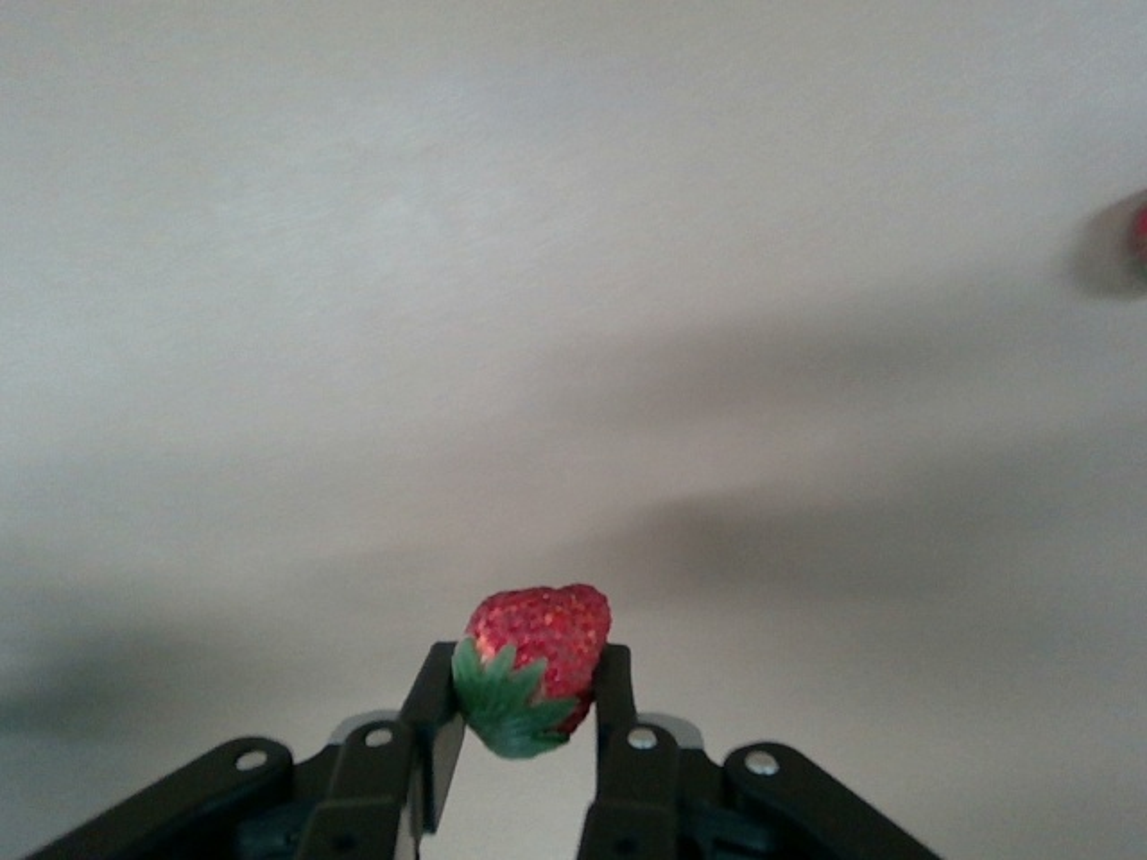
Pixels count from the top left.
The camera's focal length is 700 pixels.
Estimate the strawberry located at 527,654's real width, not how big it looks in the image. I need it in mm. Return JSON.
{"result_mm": 28}
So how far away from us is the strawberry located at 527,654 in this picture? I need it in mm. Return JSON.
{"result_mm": 134}
